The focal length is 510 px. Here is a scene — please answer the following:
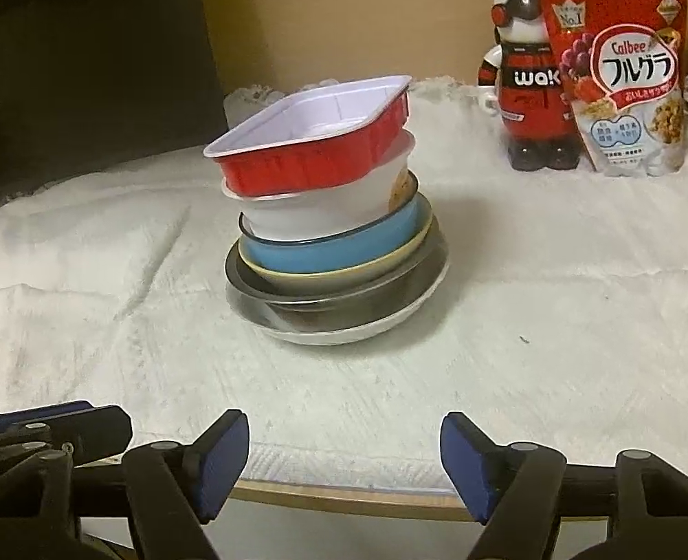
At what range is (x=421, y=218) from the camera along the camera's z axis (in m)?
0.386

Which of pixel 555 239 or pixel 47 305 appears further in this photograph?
pixel 47 305

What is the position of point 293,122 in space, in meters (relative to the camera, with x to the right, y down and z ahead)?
(-0.044, -0.138, 0.436)

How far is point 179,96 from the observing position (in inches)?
25.46

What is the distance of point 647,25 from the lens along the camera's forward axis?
19.02 inches

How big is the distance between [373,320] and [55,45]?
656 millimetres

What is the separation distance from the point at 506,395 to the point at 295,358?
16.2 cm

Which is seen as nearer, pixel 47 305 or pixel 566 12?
pixel 566 12

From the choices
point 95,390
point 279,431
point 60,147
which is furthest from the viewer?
point 60,147

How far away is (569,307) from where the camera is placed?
1.238 ft

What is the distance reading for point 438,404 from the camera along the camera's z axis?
0.326 m

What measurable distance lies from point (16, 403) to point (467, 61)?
68.6 cm

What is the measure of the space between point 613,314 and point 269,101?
566 millimetres

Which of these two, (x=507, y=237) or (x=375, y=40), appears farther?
(x=375, y=40)

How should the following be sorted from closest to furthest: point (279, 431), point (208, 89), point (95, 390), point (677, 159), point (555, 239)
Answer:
point (279, 431) < point (95, 390) < point (555, 239) < point (677, 159) < point (208, 89)

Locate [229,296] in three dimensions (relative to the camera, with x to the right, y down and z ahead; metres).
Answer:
(-0.092, 0.013, 0.407)

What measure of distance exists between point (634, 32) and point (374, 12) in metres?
0.352

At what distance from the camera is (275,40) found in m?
0.706

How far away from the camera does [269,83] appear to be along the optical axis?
29.26 inches

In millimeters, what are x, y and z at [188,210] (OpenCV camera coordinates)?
(-195, -88, 625)

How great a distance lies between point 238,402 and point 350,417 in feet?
0.289

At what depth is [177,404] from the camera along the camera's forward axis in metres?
0.371

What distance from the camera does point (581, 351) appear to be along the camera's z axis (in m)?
0.335
